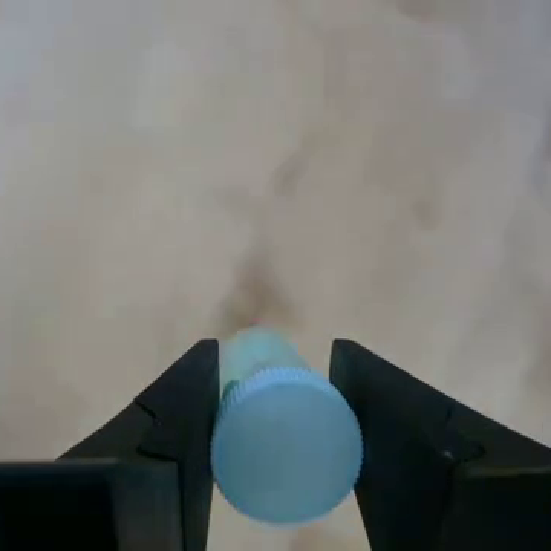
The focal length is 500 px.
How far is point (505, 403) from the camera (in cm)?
30.0
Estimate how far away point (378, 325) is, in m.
0.29
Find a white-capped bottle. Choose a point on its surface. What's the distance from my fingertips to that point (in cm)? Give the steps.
Where the fingertips would meet: at (274, 366), depth ≈ 11.0 cm
White-capped bottle: at (282, 444), depth ≈ 8.3 cm
Ahead = object depth − fingertip depth = 8.3 − 11.0 = -2.7 cm
Right of the fingertips ≈ -0.1 cm
Down from the fingertips ≈ 0.8 cm
Straight-line distance = √(ahead² + right² + down²) = √((-2.7)² + (-0.1)² + 0.8²) = 2.8 cm
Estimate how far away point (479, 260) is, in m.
0.30
